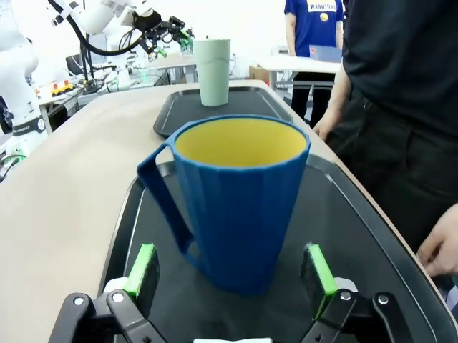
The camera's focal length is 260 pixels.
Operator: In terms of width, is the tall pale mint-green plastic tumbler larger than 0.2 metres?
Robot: No.
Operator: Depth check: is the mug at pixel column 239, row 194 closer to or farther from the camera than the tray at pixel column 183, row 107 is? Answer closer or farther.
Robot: Closer.
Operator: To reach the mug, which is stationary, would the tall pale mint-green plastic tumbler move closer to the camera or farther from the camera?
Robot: Closer.
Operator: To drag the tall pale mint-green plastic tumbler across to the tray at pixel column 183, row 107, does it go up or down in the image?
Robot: Down.
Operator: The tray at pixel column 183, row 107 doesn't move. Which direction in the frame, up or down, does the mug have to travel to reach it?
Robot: Up.
